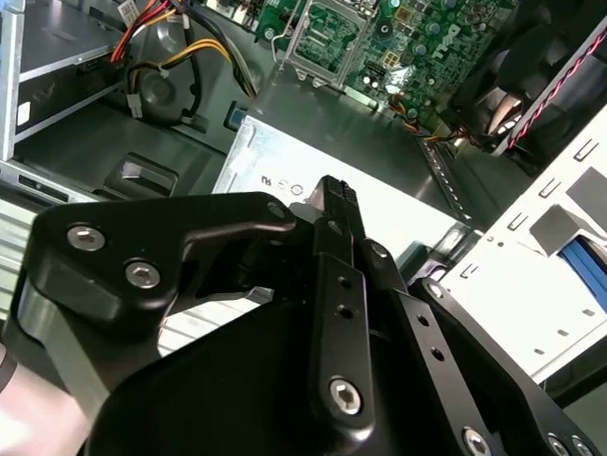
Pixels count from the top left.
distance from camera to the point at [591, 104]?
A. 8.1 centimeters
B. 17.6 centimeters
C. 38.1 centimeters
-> B. 17.6 centimeters
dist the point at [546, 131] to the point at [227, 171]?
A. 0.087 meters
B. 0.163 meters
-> B. 0.163 meters
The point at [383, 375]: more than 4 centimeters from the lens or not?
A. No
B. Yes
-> B. Yes
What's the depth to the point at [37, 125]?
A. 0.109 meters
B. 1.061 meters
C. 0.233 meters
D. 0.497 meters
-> C. 0.233 meters
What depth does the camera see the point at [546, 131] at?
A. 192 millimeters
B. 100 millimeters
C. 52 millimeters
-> A. 192 millimeters
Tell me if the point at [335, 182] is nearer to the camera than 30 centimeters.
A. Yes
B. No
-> A. Yes
